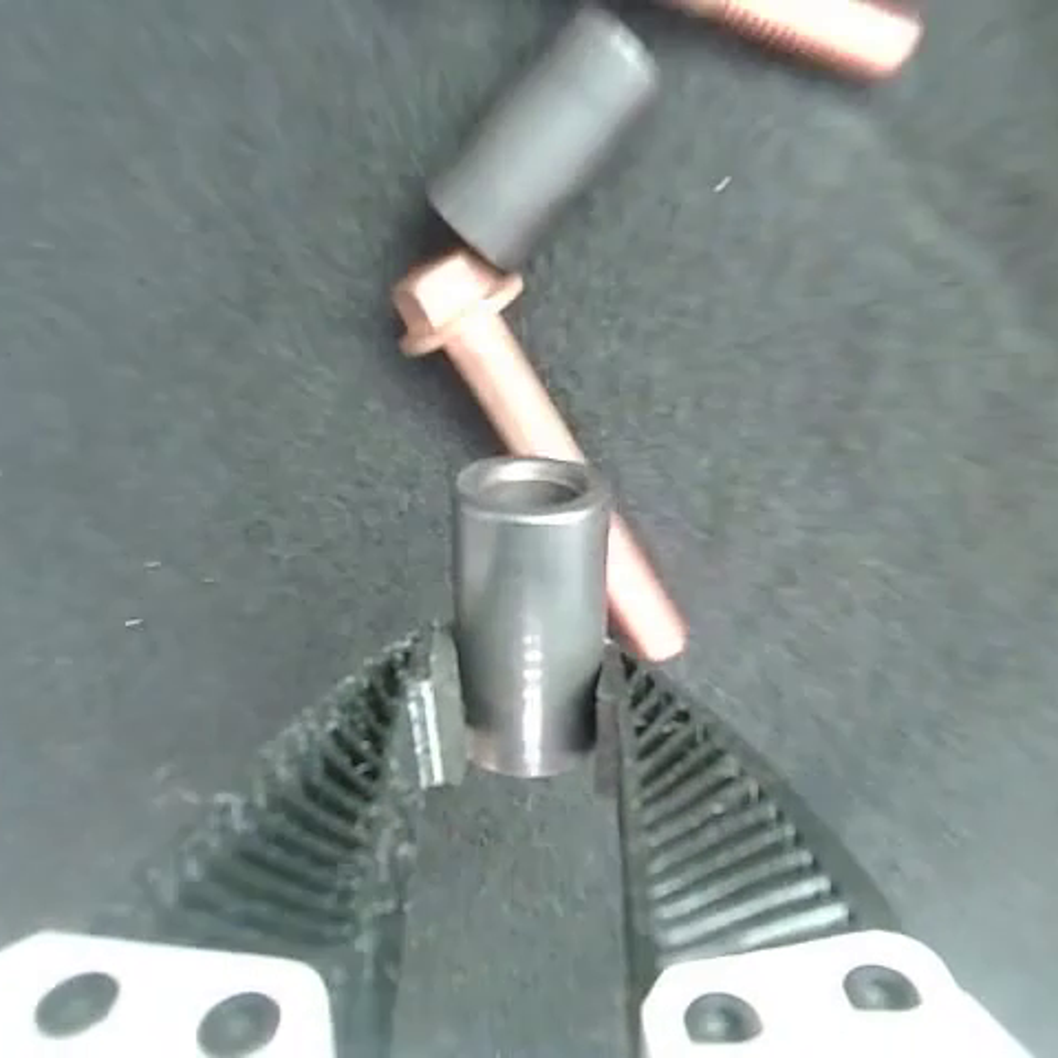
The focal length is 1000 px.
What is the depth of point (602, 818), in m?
0.203
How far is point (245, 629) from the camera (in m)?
0.192
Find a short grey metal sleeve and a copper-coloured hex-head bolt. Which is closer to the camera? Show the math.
Short grey metal sleeve: pixel (532, 516), depth ~ 11.4 cm
Copper-coloured hex-head bolt: pixel (448, 298), depth ~ 15.9 cm
Comparison: 11.4 < 15.9
Closer: short grey metal sleeve
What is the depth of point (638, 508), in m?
0.182
